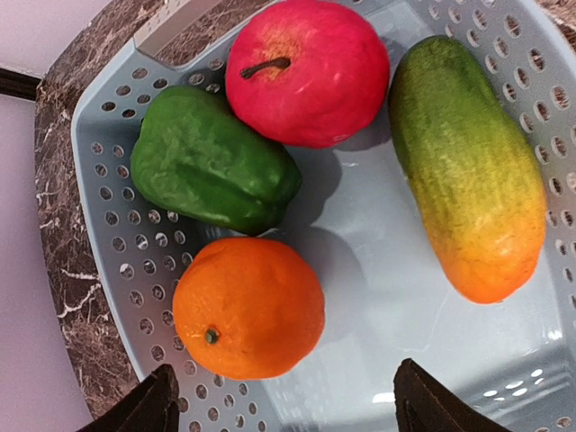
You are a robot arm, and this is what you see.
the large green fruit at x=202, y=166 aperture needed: 5 centimetres
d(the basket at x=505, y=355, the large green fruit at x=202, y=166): 19 centimetres
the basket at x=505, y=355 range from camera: 13 centimetres
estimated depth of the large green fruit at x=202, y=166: 14 centimetres
